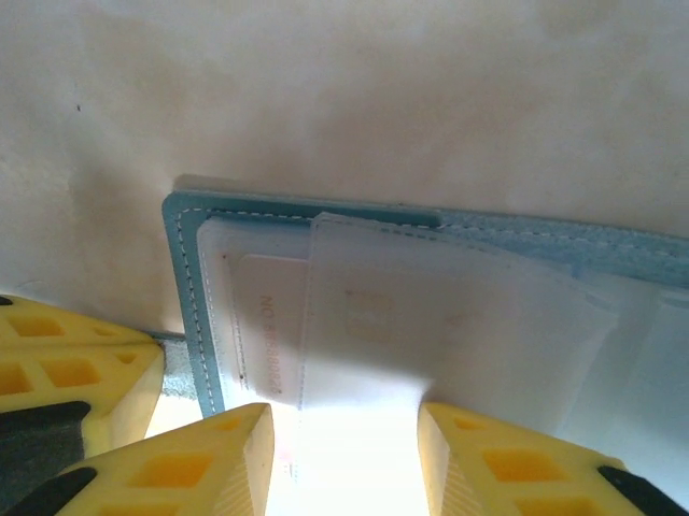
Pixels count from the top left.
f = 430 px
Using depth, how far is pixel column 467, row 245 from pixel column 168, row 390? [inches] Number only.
3.9

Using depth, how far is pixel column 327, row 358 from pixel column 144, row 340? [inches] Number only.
2.1

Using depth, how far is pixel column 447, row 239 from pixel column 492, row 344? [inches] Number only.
0.9

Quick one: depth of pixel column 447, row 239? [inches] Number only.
3.0

